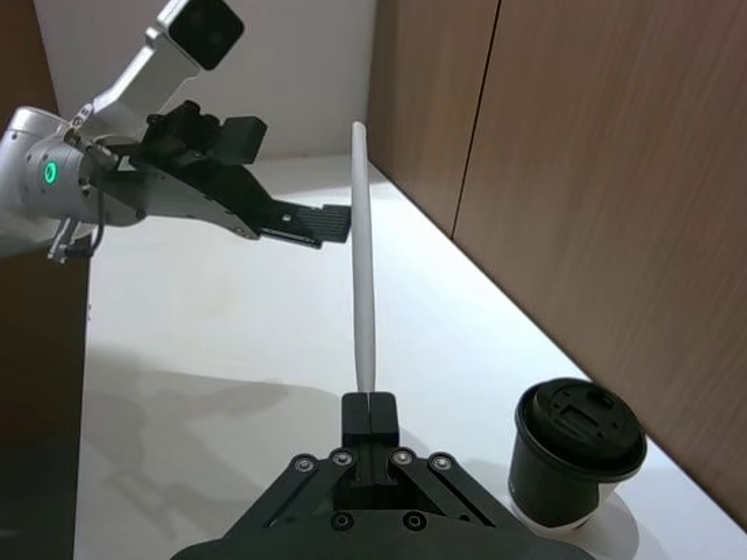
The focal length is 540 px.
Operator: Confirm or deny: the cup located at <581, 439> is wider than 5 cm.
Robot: yes
